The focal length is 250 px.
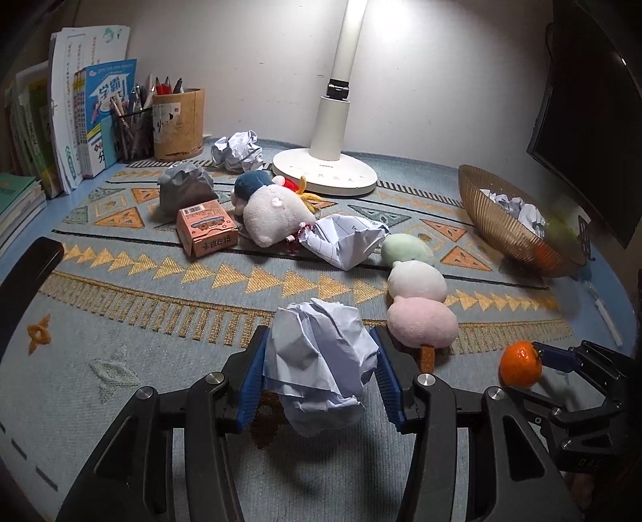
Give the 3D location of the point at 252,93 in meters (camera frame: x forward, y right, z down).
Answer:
(0.345, -0.115, -0.307)

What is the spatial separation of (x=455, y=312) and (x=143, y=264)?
273 mm

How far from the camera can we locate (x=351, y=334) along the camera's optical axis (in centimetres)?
9.2

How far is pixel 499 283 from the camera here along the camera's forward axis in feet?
0.778

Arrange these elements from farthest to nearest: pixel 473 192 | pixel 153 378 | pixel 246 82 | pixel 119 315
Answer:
pixel 246 82 > pixel 473 192 > pixel 119 315 > pixel 153 378

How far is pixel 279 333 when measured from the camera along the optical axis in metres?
0.089

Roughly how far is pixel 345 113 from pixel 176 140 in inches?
10.70

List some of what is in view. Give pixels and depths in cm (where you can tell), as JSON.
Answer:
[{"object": "orange box", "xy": [209, 229], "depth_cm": 18.7}, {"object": "blue book cover", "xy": [110, 94]}, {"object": "counter", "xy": [160, 321], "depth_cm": 14.0}]

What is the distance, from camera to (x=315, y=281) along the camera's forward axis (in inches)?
7.60

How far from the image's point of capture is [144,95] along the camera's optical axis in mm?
292

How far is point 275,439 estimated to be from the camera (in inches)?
4.11

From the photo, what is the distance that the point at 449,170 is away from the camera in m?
0.431

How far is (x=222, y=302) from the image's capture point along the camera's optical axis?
163mm

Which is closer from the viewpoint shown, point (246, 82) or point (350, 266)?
point (350, 266)

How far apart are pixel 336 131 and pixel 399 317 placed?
301mm

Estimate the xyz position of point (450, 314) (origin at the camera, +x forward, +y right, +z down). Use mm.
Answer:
(152, 92, 32)

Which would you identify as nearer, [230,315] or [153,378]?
[153,378]

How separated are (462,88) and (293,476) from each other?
0.573 meters
